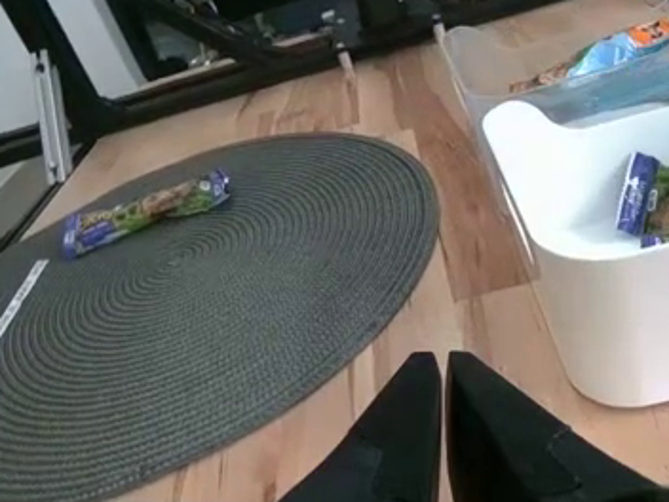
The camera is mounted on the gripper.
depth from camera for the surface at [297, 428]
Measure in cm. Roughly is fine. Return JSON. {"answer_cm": 27}
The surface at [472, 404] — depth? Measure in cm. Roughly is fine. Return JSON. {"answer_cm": 8}
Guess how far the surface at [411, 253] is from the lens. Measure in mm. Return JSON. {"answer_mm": 357}
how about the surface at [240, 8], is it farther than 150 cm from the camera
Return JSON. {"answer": false}
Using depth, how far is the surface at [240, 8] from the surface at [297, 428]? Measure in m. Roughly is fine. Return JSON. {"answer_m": 0.96}
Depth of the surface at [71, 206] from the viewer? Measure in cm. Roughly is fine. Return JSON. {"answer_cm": 61}
